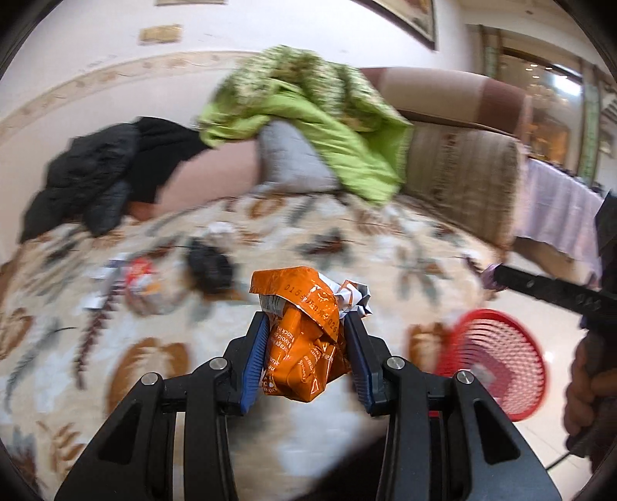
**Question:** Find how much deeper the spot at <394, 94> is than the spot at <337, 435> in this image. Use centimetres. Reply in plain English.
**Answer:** My estimate is 52.9 centimeters.

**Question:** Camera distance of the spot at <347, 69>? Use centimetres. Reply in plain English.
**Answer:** 73.3 centimeters.

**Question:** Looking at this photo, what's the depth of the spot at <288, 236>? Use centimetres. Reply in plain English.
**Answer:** Roughly 49.7 centimeters.

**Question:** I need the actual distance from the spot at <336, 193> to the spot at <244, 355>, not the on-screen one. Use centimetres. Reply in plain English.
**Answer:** It comes to 72.7 centimeters.

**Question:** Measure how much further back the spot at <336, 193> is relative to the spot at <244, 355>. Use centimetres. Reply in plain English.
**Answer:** About 67.4 centimeters further away.

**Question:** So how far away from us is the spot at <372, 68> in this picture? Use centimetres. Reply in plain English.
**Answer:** About 80.1 centimeters.

